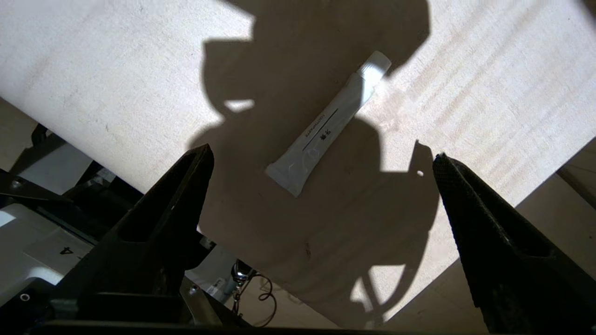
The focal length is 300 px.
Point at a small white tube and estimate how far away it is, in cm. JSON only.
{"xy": [290, 169], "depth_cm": 14.1}
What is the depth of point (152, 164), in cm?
14.3
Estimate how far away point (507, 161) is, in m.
0.152
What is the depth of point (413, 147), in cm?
14.7
